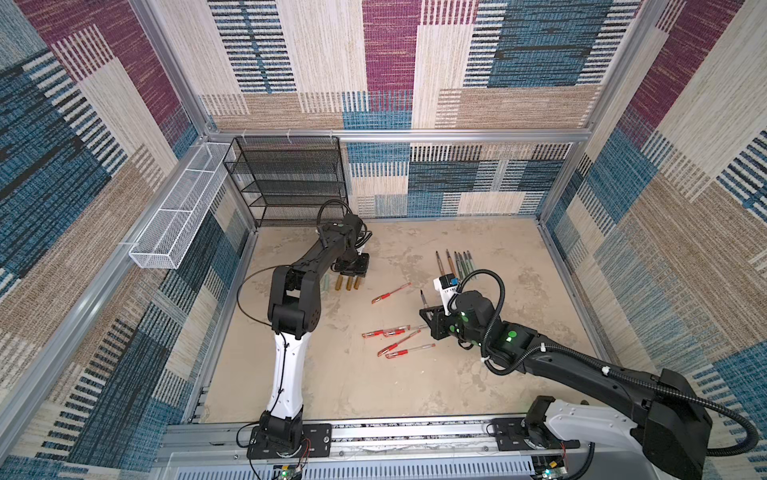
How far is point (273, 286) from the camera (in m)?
0.608
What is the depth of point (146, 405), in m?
0.717
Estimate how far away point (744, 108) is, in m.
0.550
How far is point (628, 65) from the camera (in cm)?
79.8
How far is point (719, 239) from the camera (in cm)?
59.9
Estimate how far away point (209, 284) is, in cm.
96.5
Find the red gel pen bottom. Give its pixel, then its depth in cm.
(397, 353), 88.7 cm
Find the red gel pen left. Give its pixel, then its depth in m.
(384, 333), 0.921 m
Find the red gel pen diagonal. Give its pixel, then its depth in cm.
(392, 346), 90.2 cm
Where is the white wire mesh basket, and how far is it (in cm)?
(161, 242), 71.3 cm
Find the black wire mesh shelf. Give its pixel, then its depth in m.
(302, 179), 1.114 m
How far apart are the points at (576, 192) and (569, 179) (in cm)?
6.6
